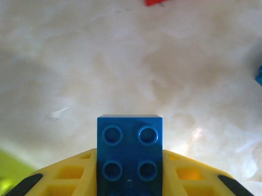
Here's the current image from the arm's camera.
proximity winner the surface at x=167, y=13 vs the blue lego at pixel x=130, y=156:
The blue lego at pixel x=130, y=156.
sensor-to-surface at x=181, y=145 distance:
120mm.
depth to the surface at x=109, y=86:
119mm.
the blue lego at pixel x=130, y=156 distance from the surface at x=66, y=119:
63mm.
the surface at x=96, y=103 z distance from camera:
119mm.
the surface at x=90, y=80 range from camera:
119mm.
